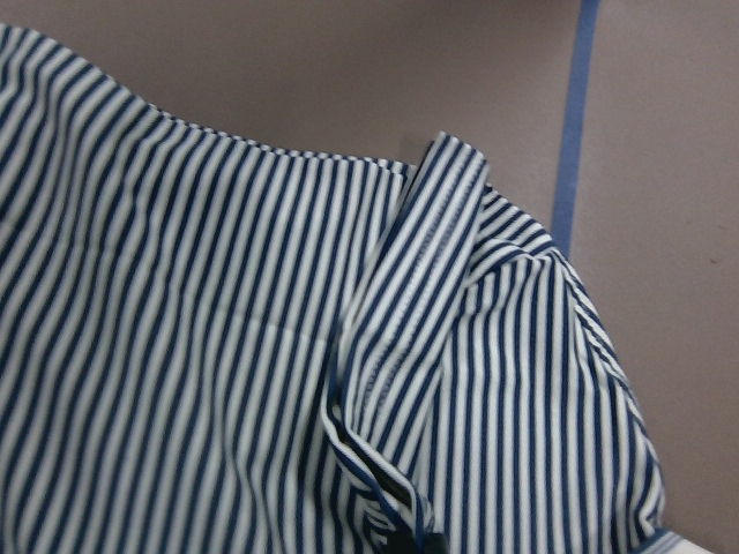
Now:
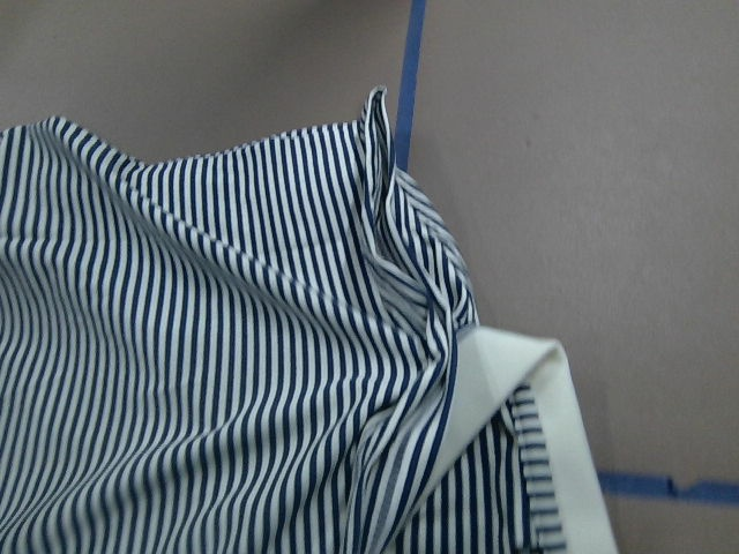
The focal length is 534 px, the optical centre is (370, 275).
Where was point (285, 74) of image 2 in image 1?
[408, 69]
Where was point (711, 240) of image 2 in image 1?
out of view
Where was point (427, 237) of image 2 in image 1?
[605, 376]
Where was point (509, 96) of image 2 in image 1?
[691, 191]
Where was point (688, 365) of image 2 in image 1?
out of view
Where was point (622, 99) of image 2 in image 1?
out of view
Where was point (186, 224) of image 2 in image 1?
moved
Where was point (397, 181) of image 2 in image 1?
[565, 279]
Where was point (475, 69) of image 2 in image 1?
[650, 141]
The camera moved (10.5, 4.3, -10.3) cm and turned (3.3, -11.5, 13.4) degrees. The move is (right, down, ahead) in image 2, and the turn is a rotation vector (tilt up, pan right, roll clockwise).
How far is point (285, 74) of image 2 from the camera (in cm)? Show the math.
Same point in image 1: (408, 69)
Lens distortion: small
Corrected for the turn = (408, 69) rotated by (-3.3, 11.5, -13.4) degrees = (469, 83)
Disparity in x = 469 - 285 = 184 px
Pixels from centre = 469 - 370 = 99 px
Depth = (focal length · move right - pixels from centre · move ahead) / disparity = (534 · 10.5 - 99 · (-10.3)) / 184 = (5607 - (-1019.7)) / 184 = 6626.7 / 184 = 36.0 cm
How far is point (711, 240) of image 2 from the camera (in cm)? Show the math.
Same point in image 1: out of view, so can't triangulate
Estimated depth ≈ 27.1 cm
